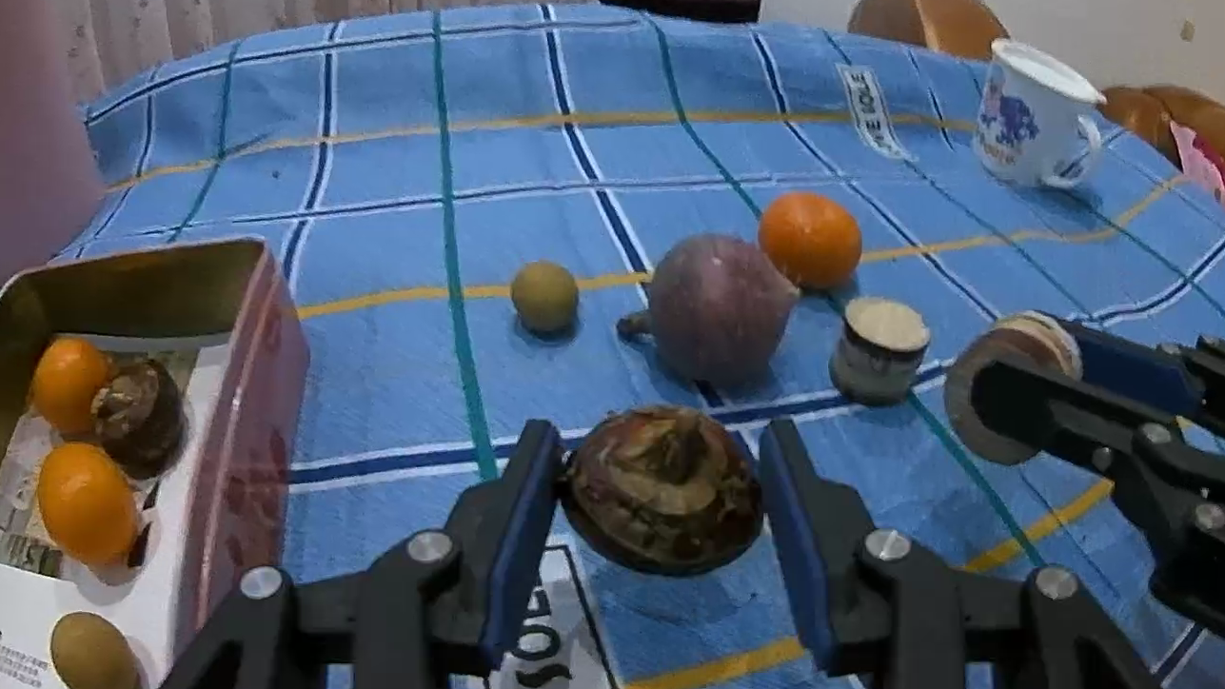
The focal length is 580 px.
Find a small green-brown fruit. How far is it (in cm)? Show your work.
Pixel: (543, 295)
Endpoints: (540, 339), (546, 260)
Size in pixels = √((546 - 540)² + (339 - 260)²) = 79 px
Actual size ≈ 2.9 cm
Distance = focal length · actual size / size in pixels = 580 · 2.9 / 79 = 21.3 cm
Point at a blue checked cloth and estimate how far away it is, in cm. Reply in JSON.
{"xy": [391, 171], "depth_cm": 29.4}
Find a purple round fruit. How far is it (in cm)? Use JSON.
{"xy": [720, 309], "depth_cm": 17.8}
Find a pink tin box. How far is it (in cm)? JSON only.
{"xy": [253, 400], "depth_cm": 13.3}
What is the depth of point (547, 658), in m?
0.121
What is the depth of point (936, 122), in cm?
43.8
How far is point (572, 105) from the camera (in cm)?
35.8
